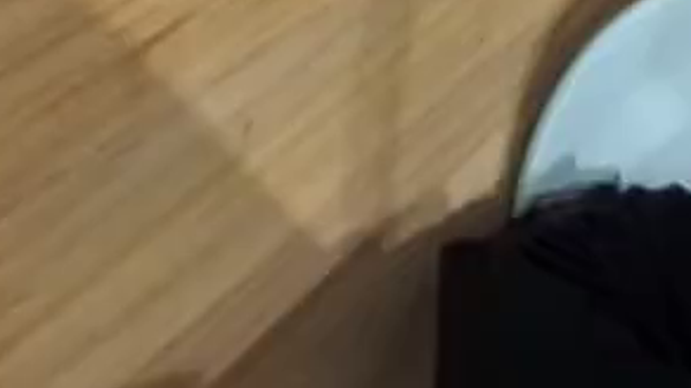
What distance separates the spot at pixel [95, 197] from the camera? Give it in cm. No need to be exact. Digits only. 12
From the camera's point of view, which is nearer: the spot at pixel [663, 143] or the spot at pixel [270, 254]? spot at pixel [270, 254]
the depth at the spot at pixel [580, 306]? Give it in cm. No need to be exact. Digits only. 15
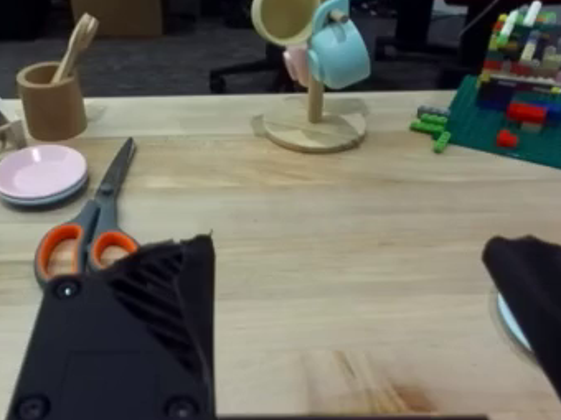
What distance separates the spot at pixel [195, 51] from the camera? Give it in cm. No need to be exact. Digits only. 297
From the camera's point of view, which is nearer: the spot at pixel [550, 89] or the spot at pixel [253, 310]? spot at pixel [253, 310]
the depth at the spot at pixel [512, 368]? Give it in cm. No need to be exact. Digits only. 38
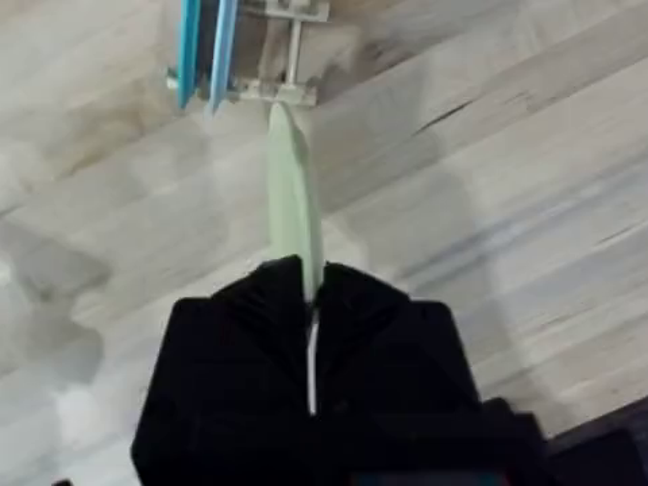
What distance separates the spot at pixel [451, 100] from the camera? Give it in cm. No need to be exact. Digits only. 44
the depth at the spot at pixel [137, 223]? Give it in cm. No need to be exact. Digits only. 45
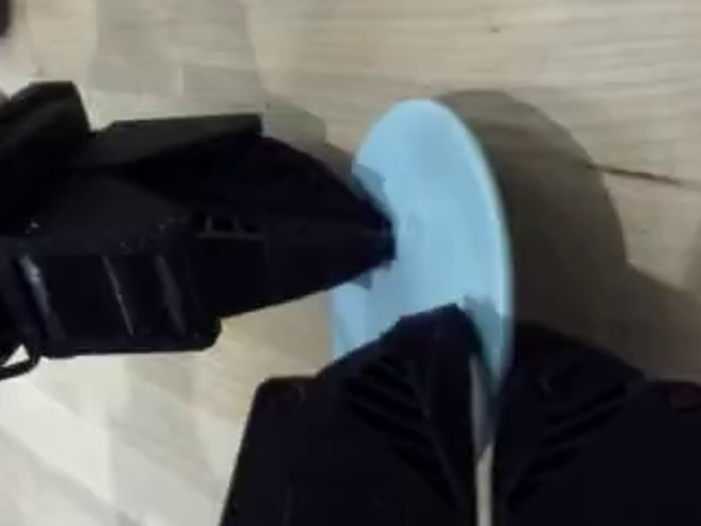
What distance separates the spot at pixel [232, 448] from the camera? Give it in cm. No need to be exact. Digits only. 36
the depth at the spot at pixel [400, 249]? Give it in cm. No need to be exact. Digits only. 24
